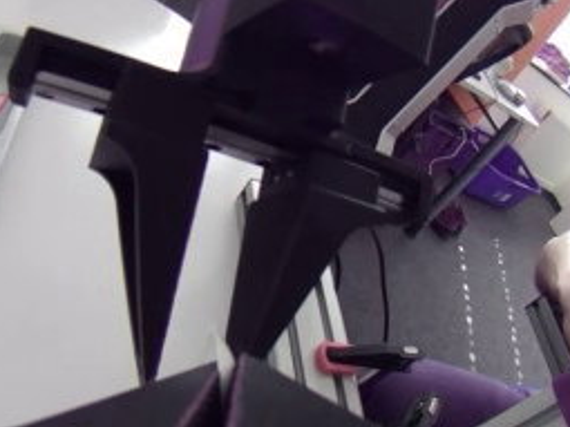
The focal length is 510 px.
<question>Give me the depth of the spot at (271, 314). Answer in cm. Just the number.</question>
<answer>15.9</answer>
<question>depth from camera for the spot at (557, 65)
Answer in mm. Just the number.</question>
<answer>2898</answer>
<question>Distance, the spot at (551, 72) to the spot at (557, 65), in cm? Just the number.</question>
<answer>9.2</answer>
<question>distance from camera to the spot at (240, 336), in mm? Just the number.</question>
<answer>163</answer>
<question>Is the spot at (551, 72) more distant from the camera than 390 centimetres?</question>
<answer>No</answer>
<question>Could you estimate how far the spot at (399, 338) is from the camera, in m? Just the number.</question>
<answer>1.722</answer>
